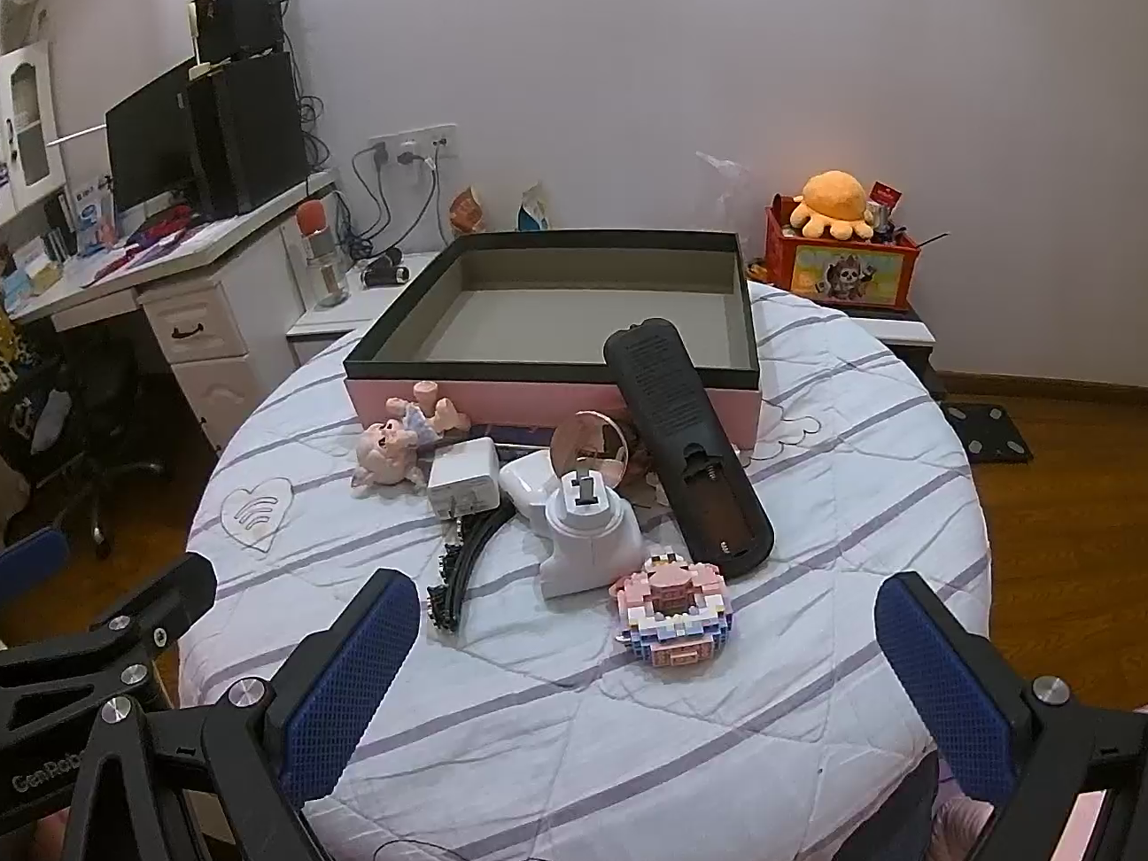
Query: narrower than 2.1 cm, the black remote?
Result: No.
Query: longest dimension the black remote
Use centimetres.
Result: 15.1 cm.
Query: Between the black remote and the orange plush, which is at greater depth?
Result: The orange plush.
